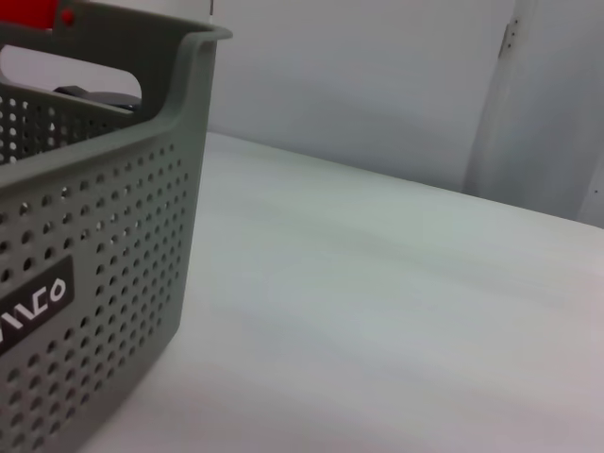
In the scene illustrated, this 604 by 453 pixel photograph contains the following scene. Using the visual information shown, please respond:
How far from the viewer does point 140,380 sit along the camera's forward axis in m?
0.328

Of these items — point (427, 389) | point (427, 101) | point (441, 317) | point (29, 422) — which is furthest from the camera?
point (427, 101)

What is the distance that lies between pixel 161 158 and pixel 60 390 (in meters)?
0.112

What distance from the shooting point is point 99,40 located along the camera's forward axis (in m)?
0.360

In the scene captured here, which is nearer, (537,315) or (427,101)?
(537,315)

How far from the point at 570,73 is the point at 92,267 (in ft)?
2.320

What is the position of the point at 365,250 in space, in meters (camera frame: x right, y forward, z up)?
(0.068, 0.554, -0.019)

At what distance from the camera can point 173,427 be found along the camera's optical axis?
30.5 cm

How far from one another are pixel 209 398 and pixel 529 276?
0.362 meters

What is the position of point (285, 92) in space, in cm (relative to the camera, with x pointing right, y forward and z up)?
(-1.5, 83.3, 19.9)

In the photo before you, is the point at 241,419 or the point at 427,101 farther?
the point at 427,101

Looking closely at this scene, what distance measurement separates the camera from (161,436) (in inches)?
11.71

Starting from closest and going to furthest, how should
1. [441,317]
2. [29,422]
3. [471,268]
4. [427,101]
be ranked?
[29,422], [441,317], [471,268], [427,101]

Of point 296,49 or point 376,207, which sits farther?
point 296,49

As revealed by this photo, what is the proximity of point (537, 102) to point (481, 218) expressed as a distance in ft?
0.645

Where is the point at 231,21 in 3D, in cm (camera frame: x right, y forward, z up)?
(-9.0, 81.2, 29.4)

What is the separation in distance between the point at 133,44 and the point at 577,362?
1.245 feet

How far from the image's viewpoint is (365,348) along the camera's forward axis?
1.315ft

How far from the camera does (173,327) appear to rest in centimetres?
35.5

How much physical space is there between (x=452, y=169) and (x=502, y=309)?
0.370 m

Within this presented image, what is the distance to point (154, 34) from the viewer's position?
13.62 inches

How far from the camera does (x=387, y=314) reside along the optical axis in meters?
0.448

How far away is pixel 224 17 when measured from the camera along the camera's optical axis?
0.813 meters
